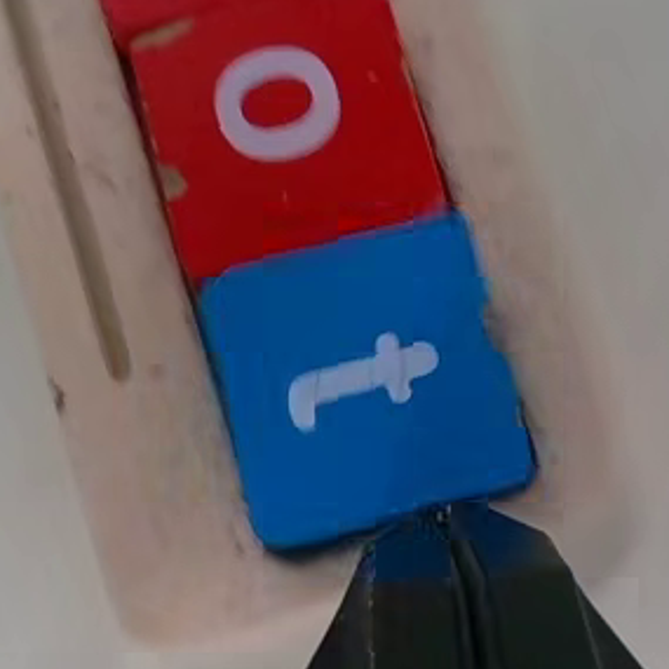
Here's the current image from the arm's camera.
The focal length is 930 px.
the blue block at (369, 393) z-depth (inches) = 4.0
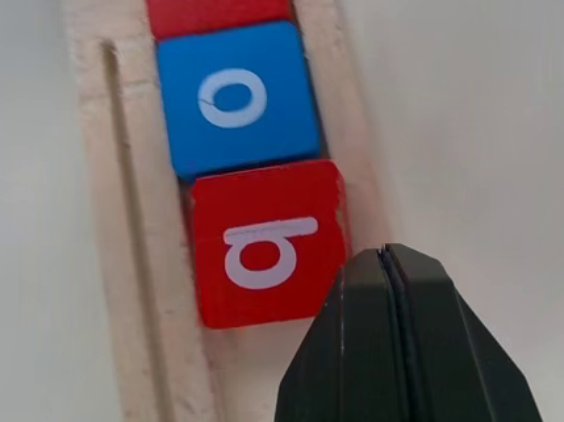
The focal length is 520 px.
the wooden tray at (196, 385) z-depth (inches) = 4.1
